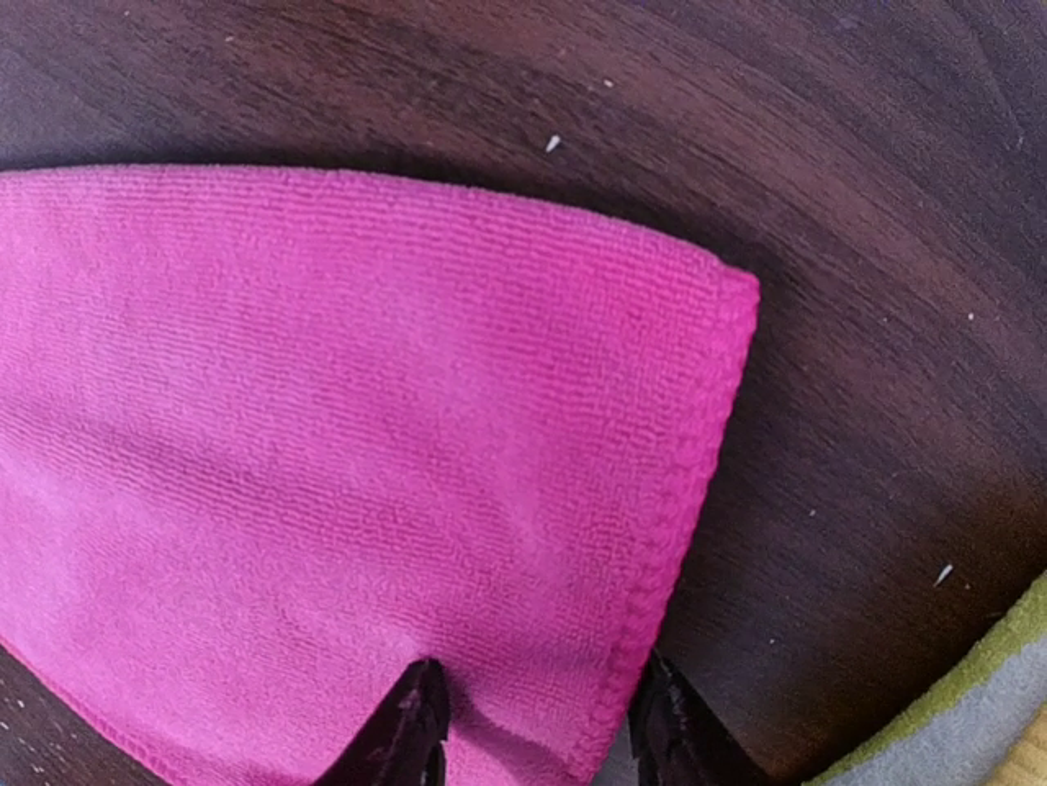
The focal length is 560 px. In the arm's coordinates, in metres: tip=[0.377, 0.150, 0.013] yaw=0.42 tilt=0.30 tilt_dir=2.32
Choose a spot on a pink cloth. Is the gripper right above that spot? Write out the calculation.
Pink cloth: at (339, 426)
Spot straight below the gripper: (540, 687)
Offset right in the picture ≈ -0.030 m
Offset up in the picture ≈ 0.051 m
Picture right, in the arm's axes = (cos(yaw), sin(yaw)) = (cos(0.42), sin(0.42)) = (0.913, 0.408)
Picture up, in the arm's axes = (-sin(yaw), cos(yaw)) = (-0.408, 0.913)
Move = offset right · picture right + offset up · picture up = -0.030 · (0.913, 0.408) + 0.051 · (-0.408, 0.913) = (-0.048, 0.034) m
Goal = tip + move = (0.377, 0.150) + (-0.048, 0.034) = (0.329, 0.184) m
Distance to move = √((-0.048)² + 0.034²) = 0.059 m
Lined up (within 0.02 m)? 0.059 ≥ 0.02, so no
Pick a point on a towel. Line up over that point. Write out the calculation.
Towel: at (954, 736)
Spot straight below the gripper: (540, 687)
Offset right in the picture ≈ 0.079 m
Offset up in the picture ≈ -0.007 m
Picture right, in the arm's axes = (cos(yaw), sin(yaw)) = (cos(0.42), sin(0.42)) = (0.913, 0.408)
Picture up, in the arm's axes = (-sin(yaw), cos(yaw)) = (-0.408, 0.913)
Move = offset right · picture right + offset up · picture up = 0.079 · (0.913, 0.408) + (-0.007) · (-0.408, 0.913) = (0.075, 0.026) m
Goal = tip + move = (0.377, 0.150) + (0.075, 0.026) = (0.452, 0.176) m
Distance to move = √(0.075² + 0.026²) = 0.079 m
Lined up to begin with (within 0.02 m)? 0.079 ≥ 0.02, so no
